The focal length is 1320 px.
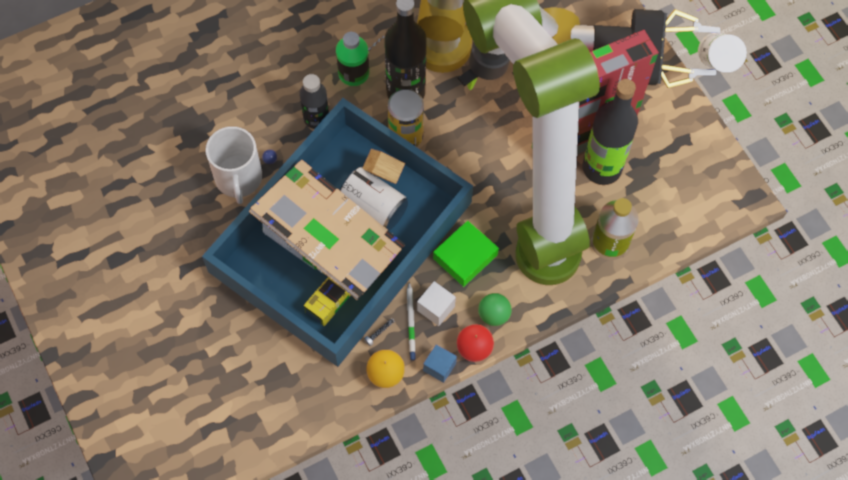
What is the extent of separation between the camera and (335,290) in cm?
233.1

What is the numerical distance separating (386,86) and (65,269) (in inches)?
26.94

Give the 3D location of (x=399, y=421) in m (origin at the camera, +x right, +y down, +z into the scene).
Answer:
(-0.058, 0.431, 3.122)

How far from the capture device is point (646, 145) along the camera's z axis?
8.183ft

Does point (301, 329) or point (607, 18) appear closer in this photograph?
point (301, 329)

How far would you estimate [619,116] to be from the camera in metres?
2.256

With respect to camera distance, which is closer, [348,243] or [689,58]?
[348,243]

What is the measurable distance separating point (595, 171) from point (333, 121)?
0.493 m

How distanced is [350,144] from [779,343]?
1.311 meters

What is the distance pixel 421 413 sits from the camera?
3.130 meters

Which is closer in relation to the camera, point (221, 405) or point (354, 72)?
point (221, 405)

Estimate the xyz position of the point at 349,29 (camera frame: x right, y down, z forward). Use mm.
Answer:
(-147, -414, 2590)

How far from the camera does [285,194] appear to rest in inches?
90.87

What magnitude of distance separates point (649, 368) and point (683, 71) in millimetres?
962

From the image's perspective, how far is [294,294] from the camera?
93.14 inches

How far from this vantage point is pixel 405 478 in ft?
10.067

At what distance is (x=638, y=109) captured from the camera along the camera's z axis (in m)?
2.427
